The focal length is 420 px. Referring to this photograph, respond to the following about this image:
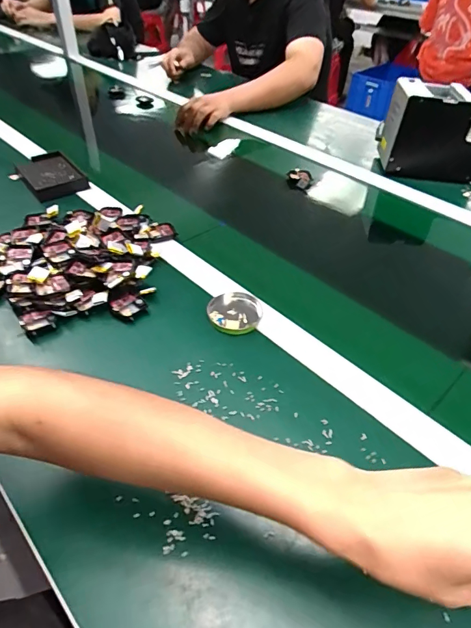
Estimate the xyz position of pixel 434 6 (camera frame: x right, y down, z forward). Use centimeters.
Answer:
(107.5, -166.0, 223.8)

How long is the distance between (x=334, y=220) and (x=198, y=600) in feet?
2.34

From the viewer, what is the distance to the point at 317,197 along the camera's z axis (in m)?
0.79

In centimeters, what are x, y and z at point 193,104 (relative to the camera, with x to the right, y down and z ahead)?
(-8.8, -44.1, 87.5)

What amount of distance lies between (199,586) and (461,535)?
18.7cm

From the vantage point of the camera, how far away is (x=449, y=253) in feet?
2.99

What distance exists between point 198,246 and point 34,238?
0.728 feet

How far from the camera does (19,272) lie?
51.9 centimetres

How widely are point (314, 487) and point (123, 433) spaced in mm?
121

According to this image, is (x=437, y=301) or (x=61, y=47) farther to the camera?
(x=61, y=47)

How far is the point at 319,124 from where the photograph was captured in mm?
1041

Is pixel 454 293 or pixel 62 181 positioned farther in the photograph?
pixel 454 293

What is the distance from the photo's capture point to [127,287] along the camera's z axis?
511 millimetres

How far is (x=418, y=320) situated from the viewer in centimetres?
107.3

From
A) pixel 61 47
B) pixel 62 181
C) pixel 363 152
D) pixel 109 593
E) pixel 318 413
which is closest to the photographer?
pixel 109 593

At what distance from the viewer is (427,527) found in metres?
0.23

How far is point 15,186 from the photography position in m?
0.74

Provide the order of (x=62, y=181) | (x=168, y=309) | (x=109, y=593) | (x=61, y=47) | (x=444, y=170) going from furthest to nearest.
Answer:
(x=61, y=47), (x=444, y=170), (x=62, y=181), (x=168, y=309), (x=109, y=593)

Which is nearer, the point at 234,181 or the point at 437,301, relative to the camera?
the point at 234,181

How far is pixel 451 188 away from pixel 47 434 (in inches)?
31.52

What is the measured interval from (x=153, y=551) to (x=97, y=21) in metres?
1.44

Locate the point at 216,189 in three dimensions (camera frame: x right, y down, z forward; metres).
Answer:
(-0.041, -0.266, 0.885)

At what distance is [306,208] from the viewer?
0.81m
